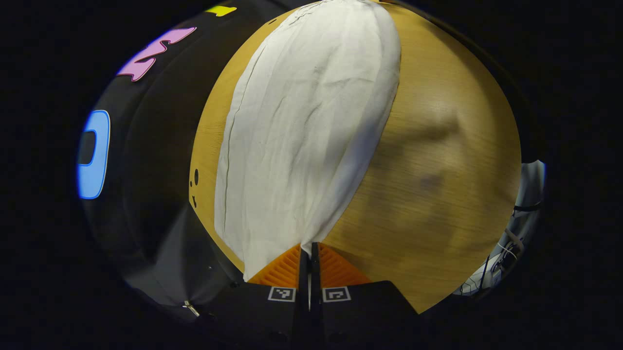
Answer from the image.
the spot at pixel column 356, row 143 camera distance ... 12 cm
the spot at pixel column 320, row 150 to the spot at pixel column 397, row 221 straight line ... 9 cm
range to the spot at pixel column 379, row 213 ... 11 cm
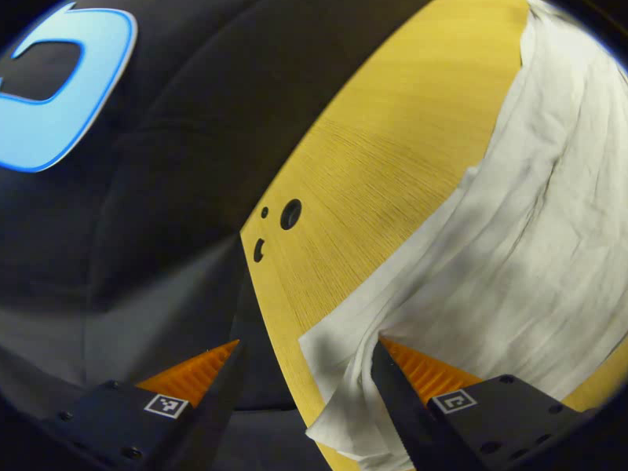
the spot at pixel column 183, row 297 camera distance ... 47 cm
the spot at pixel column 253, row 323 to the spot at pixel column 183, row 297 straight line ... 18 cm
range to the spot at pixel column 253, row 323 ... 55 cm
